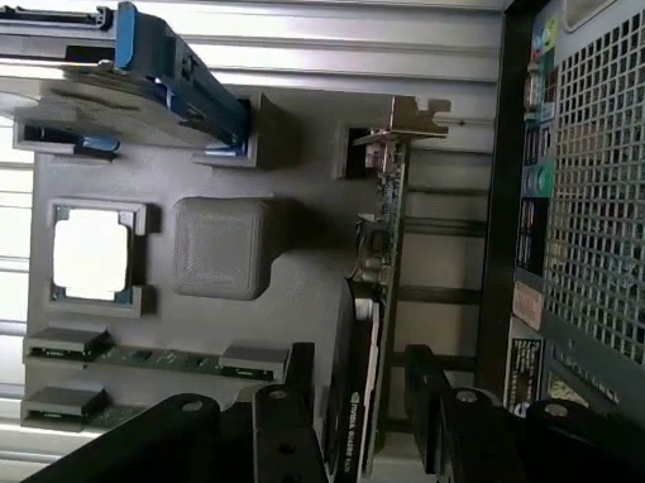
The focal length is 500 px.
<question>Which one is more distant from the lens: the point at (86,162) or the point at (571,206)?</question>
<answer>The point at (86,162).</answer>
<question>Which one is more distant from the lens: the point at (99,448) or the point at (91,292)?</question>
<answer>The point at (91,292).</answer>
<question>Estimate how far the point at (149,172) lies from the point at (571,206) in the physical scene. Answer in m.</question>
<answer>0.221 m.</answer>
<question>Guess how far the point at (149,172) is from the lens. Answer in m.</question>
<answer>0.288 m.</answer>
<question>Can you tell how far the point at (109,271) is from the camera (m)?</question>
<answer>0.279 m.</answer>
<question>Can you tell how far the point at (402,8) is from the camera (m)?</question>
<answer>0.278 m.</answer>
